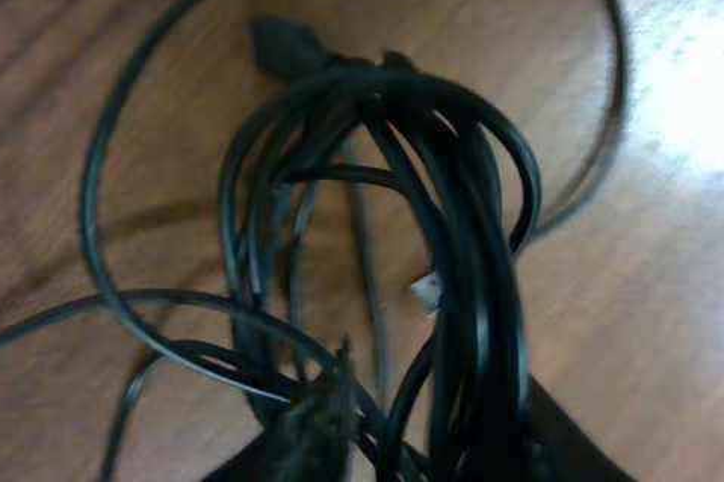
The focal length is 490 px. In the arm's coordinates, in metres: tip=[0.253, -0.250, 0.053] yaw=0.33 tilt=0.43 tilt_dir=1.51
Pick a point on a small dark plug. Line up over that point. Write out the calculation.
Small dark plug: at (277, 44)
Going straight down, the gripper lands at: (428, 377)
Gap right in the picture: about -0.038 m
Gap up in the picture: about 0.078 m
Picture right, in the arm's axes = (cos(yaw), sin(yaw)) = (cos(0.33), sin(0.33)) = (0.946, 0.324)
Picture up, in the arm's axes = (-sin(yaw), cos(yaw)) = (-0.324, 0.946)
Move = gap right * picture right + gap up * picture up = -0.038 * (0.946, 0.324) + 0.078 * (-0.324, 0.946) = (-0.061, 0.061) m
Goal = tip + move = (0.253, -0.250) + (-0.061, 0.061) = (0.192, -0.189) m
Length of the move = sqrt((-0.061)^2 + 0.061^2) = 0.086 m
Already lined up (within 0.02 m)? 0.086 >= 0.02, so no
